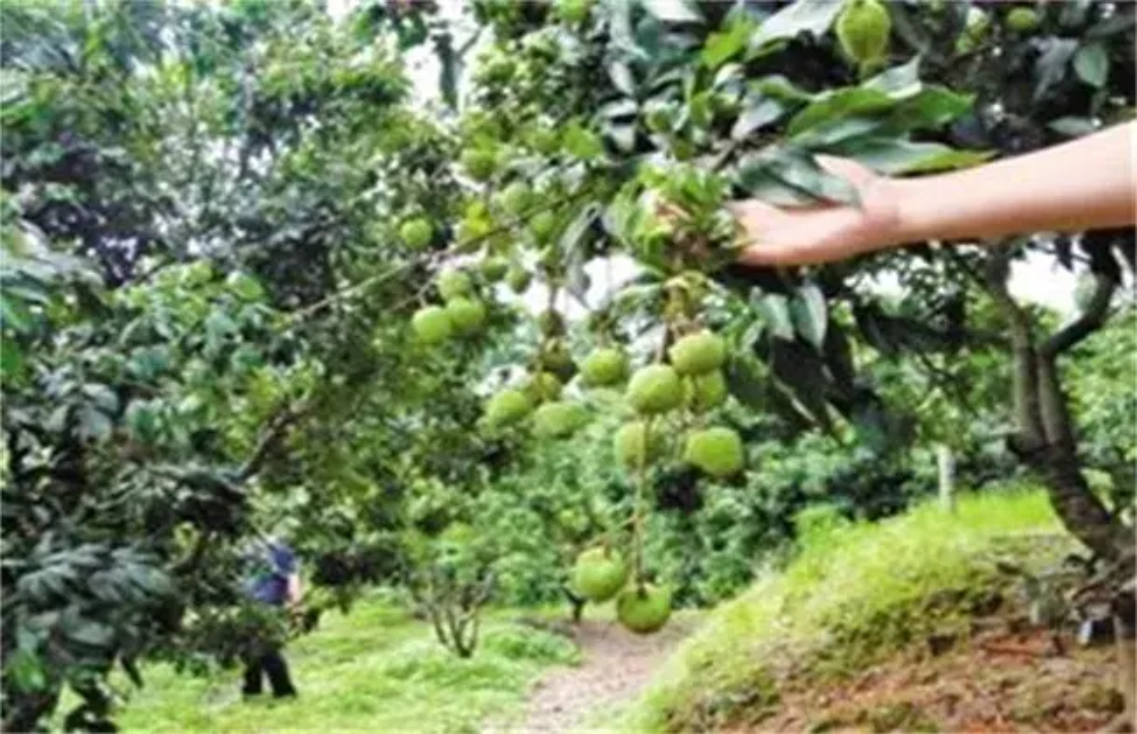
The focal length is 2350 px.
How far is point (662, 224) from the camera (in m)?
1.987
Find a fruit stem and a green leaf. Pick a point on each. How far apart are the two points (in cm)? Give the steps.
Fruit stem: at (641, 505), depth ~ 196.2 cm
Green leaf: at (908, 156), depth ~ 195.4 cm
Difference across the image ~ 36.6 cm
Depth difference = 196.2 - 195.4 = 0.8 cm
Total distance = sqrt(difference across the image**2 + depth difference**2) = sqrt(36.6**2 + 0.8**2) = 36.6 cm
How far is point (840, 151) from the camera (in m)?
1.986
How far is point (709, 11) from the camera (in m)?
2.580
